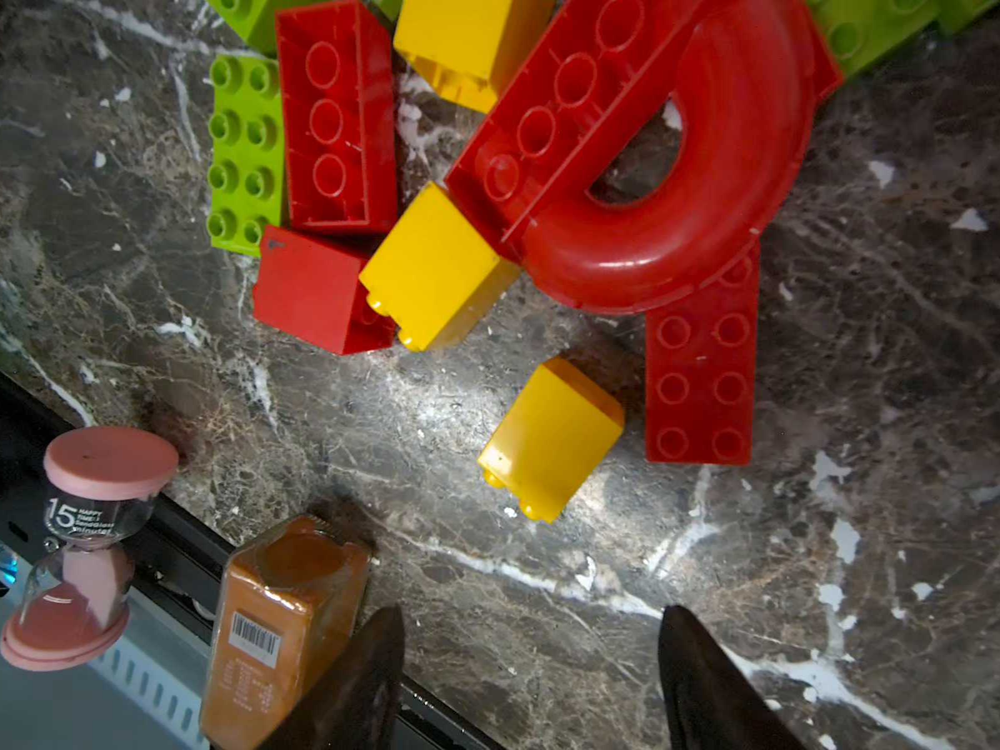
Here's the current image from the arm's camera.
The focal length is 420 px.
[request] Using the usual image convention with the origin at the top-left corner, which has a greater row index: the narrow lime green brick at (247, 183) or the yellow lego at (559, 430)?
[reply] The yellow lego
[request] Starting from the centre of the picture, which direction leads toward the narrow lime green brick at (247, 183), left or right?
[reply] Left
[request] A scanner reads this picture one horizontal line at a time, beginning with the top line. Which of the yellow lego at (559, 430) or the yellow brick at (434, 277) does it reach first?
[reply] The yellow brick
[request] If the yellow brick at (434, 277) slid steadily leftward across the picture while the narrow lime green brick at (247, 183) stayed put, would their side-to-side gap shrink at first?
[reply] Yes
